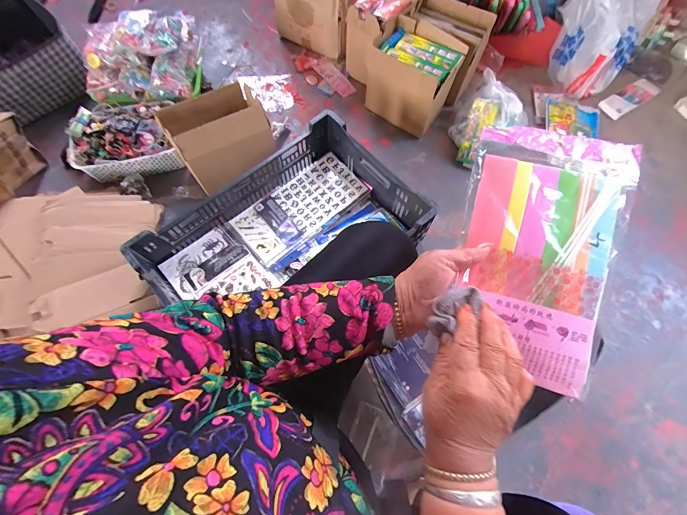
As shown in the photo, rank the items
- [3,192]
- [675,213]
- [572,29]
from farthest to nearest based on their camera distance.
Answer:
1. [572,29]
2. [675,213]
3. [3,192]

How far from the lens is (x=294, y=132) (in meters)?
1.069

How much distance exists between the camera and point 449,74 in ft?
2.919

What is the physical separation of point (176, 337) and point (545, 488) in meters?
0.857

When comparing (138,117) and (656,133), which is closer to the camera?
(138,117)

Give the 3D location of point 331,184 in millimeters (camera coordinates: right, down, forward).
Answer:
(-33, -204, 925)

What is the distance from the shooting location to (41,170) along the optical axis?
40.34 inches

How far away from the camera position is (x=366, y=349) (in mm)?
350

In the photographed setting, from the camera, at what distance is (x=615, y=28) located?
995mm

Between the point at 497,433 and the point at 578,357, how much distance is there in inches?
4.78

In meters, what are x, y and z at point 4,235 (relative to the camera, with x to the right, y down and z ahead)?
(-0.851, -0.055, 0.830)

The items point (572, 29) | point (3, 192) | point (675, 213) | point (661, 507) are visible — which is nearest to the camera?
point (661, 507)

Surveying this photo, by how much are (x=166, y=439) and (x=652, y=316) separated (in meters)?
1.135

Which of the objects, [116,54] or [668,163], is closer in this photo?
[116,54]

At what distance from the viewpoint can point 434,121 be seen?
3.625 feet

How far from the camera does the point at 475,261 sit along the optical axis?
1.121ft

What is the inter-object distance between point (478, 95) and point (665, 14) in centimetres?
76.7

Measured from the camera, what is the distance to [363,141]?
104.5 centimetres

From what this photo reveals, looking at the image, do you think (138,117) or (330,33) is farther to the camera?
(330,33)

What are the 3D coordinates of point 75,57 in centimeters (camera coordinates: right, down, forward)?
(-79.3, -59.3, 97.8)

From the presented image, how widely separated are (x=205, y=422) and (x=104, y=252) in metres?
0.805

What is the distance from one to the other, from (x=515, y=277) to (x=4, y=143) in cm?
133.9

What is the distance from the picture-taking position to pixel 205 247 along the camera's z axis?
33.62 inches
